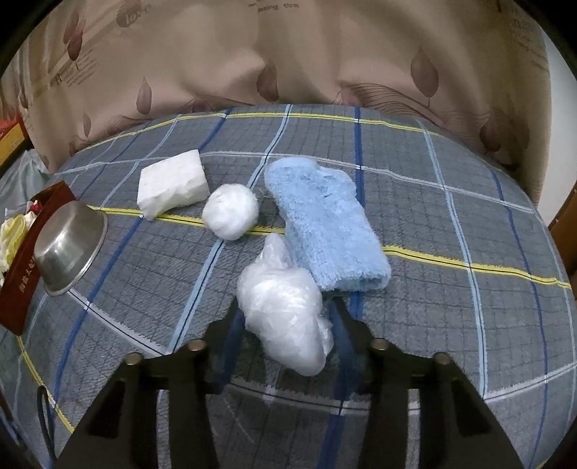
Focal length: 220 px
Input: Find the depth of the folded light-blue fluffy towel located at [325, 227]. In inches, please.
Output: Approx. 4.8 inches.
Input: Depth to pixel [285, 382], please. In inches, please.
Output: Approx. 4.1 inches.
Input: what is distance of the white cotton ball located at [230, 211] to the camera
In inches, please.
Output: Approx. 5.9 inches.
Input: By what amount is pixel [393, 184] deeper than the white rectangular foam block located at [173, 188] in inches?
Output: Approx. 1.1 inches.
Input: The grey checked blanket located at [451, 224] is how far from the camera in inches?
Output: Approx. 6.7 inches.
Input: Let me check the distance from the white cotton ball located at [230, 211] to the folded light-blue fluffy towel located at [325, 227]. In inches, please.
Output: Approx. 2.7 inches.
